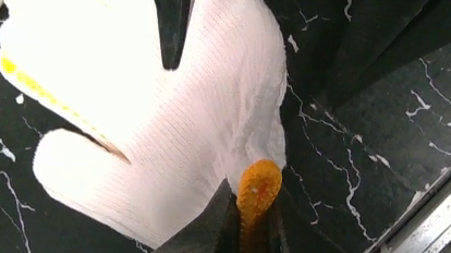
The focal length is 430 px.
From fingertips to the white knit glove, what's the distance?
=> Around 0.065 m.
